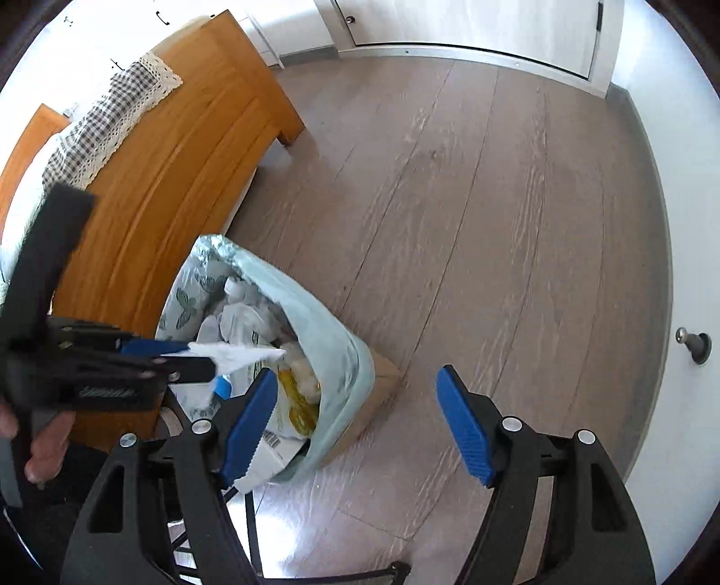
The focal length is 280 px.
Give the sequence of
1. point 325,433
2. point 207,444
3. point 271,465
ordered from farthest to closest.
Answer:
1. point 325,433
2. point 271,465
3. point 207,444

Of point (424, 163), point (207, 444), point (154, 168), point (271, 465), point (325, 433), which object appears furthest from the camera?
point (424, 163)

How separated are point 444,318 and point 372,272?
5.96 inches

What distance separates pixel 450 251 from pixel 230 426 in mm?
446

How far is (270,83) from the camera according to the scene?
0.490 m

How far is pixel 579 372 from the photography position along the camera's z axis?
0.333 metres

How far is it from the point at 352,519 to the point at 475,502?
221 millimetres

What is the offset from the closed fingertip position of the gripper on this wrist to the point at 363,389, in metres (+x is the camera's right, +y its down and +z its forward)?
(0.004, 0.050, 0.126)

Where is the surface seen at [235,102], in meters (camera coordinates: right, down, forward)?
(-0.262, -0.416, 0.438)

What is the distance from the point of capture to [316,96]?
0.701m

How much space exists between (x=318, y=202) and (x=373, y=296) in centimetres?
24.9

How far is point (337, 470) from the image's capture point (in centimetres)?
41.9

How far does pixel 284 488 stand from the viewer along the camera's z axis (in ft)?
1.430

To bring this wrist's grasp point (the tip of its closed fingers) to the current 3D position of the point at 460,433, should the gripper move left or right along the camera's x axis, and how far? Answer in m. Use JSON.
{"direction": "right", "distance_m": 0.037}

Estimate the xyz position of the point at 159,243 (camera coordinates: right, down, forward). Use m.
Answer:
(-0.378, -0.105, 0.422)

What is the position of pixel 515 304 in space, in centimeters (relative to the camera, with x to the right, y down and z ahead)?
(25.6, 1.1, 39.9)

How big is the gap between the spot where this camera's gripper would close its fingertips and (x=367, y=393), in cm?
14.6

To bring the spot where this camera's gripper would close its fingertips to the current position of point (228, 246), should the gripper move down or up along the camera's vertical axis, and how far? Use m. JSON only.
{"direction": "up", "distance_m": 0.096}

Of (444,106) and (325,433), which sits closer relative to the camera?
(325,433)

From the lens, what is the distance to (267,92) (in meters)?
0.498

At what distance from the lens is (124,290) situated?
374 millimetres

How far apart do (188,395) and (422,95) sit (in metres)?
0.817

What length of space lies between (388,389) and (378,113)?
0.645 m

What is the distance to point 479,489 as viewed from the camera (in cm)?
34.0

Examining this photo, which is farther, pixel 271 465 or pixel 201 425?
pixel 271 465

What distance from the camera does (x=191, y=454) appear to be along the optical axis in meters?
0.061

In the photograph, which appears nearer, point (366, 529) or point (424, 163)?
point (366, 529)
